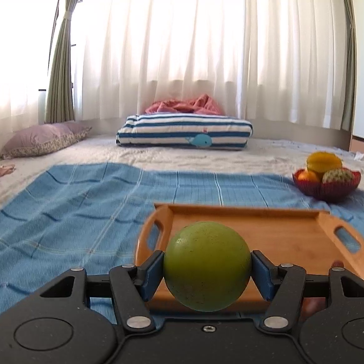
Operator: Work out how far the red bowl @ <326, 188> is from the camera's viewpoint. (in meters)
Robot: Around 0.589 meters.
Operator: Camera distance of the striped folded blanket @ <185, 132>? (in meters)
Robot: Around 1.157 meters.
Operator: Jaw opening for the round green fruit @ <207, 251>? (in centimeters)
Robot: Around 5.0 centimeters.
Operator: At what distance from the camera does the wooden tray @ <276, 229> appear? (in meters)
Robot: Around 0.430 meters.
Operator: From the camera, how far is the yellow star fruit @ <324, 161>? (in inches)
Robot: Around 25.1 inches.
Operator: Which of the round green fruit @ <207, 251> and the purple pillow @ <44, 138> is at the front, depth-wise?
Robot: The round green fruit.
